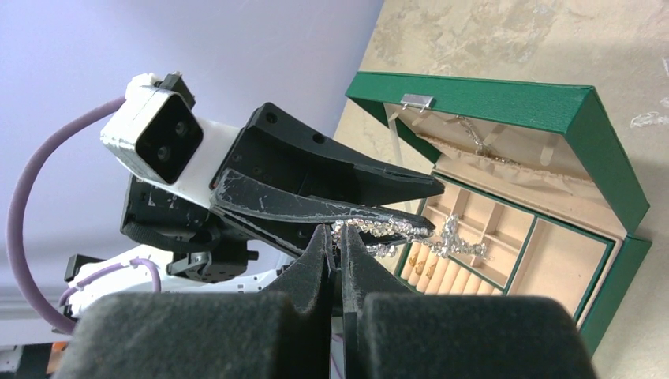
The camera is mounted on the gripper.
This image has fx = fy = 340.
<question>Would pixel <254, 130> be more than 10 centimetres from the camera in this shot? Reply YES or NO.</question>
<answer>YES</answer>
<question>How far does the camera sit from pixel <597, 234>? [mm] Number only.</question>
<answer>297</answer>
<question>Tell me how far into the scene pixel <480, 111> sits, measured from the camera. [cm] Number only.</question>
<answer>22.1</answer>
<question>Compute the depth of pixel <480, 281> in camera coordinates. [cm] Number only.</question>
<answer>38.3</answer>
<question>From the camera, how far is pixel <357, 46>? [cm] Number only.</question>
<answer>75.1</answer>
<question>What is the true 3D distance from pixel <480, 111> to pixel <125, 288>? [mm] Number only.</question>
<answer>386</answer>
